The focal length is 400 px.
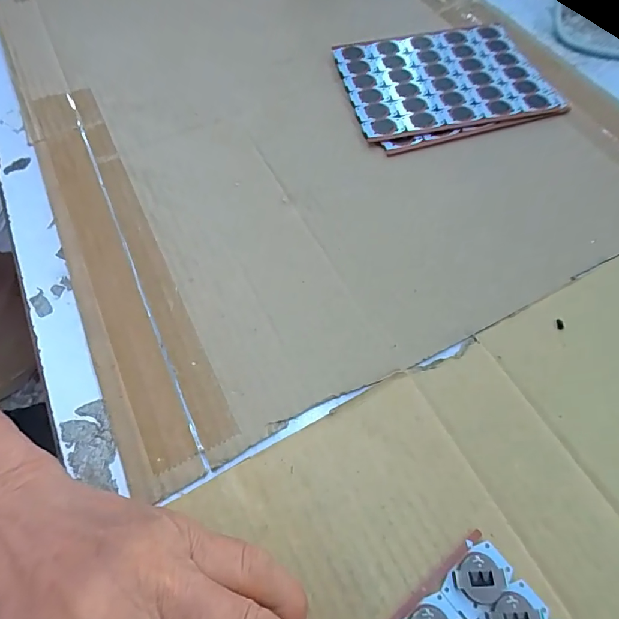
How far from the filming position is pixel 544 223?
0.877ft

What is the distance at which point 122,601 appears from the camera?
12.3 cm

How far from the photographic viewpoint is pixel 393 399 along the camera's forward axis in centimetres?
21.1

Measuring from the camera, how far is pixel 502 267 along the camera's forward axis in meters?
0.245

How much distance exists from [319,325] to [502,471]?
116 millimetres

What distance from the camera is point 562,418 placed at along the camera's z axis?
0.670 ft

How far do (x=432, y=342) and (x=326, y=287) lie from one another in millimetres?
68

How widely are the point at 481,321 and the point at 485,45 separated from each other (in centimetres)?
27.2

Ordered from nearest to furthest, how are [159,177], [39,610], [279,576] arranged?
[39,610] → [279,576] → [159,177]

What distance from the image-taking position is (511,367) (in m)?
0.218

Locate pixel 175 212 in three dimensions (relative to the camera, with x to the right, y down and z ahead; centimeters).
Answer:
(-8.8, -6.4, 26.6)

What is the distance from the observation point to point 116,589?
12.5 cm

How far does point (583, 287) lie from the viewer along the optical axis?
0.241m

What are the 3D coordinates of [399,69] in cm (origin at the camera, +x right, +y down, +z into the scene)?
(7.5, -19.9, 33.5)

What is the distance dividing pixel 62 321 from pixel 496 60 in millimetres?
387

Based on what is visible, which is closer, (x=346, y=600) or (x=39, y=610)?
(x=39, y=610)

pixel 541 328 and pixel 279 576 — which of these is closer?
pixel 279 576

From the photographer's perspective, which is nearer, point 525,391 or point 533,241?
point 525,391

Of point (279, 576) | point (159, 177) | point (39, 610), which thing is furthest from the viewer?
point (159, 177)

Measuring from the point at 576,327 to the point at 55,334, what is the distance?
11.73 inches

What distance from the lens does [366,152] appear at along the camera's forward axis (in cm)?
29.3

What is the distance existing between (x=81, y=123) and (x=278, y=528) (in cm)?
31.5

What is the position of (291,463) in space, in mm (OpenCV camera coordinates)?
(-9, 75, 196)
